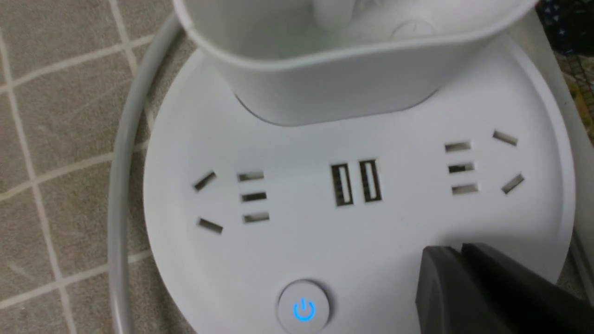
- the round button z distance from camera (mm): 122
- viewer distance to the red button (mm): not in the image
- far object the spot at pixel (201, 145) vs the spot at pixel (406, 77): spot at pixel (201, 145)
